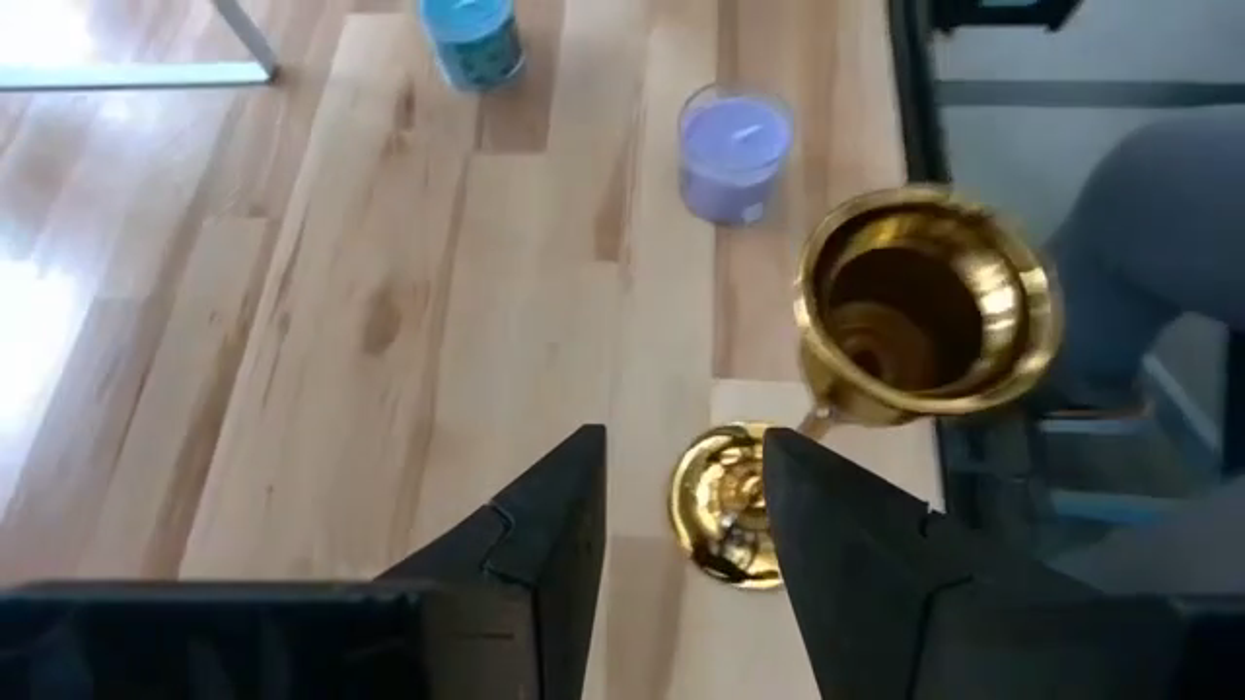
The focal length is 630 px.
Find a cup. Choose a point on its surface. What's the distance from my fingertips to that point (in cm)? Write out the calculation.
Where the fingertips would meet: at (685, 465), depth ≈ 11.0 cm
Cup: at (736, 133), depth ≈ 28.8 cm
Forward = object depth − fingertip depth = 28.8 − 11.0 = 17.8 cm
Right of the fingertips ≈ 4.0 cm
Down from the fingertips ≈ -12.1 cm
Straight-line distance = √(forward² + right² + down²) = √(17.8² + 4.0² + (-12.1)²) = 21.9 cm
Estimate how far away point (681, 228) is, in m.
0.311
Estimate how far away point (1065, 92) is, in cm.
133.3
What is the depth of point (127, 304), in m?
0.312
